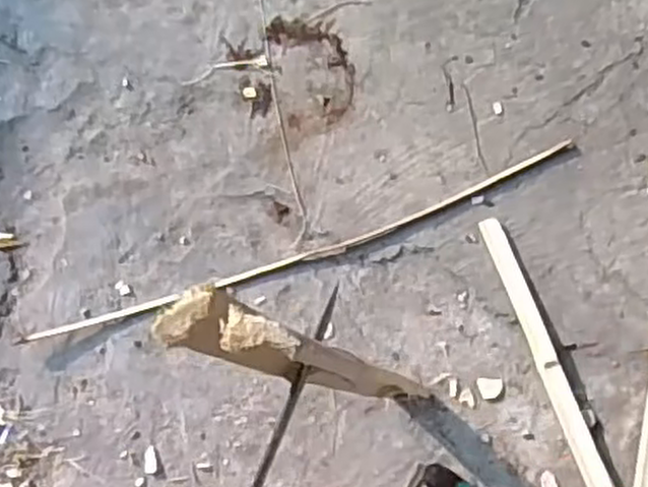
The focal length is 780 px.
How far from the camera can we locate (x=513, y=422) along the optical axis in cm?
123.1

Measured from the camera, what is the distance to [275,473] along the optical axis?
123.4 cm

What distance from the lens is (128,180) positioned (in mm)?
1356

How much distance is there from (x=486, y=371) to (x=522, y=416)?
9.0 cm

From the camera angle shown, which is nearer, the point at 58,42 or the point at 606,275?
the point at 606,275

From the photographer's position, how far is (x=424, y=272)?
4.208 feet

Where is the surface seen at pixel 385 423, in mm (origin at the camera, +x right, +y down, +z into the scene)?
(98, 286, 1233)

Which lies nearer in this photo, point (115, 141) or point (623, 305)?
point (623, 305)

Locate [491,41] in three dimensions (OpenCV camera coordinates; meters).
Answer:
(0.284, -0.343, 1.330)

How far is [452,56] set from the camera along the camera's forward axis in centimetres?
133.0

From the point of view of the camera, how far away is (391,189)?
4.296 ft

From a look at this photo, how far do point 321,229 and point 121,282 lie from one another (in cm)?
34.7

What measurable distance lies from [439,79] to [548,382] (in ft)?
1.74

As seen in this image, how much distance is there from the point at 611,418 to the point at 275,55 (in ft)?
2.69

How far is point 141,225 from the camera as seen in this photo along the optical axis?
52.59 inches

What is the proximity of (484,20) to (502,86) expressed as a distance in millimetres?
122

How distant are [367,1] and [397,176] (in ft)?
1.02

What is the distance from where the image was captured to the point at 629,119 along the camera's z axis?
50.78 inches

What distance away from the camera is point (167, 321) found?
1.224 feet

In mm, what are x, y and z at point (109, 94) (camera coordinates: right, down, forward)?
(-373, -259, 1384)
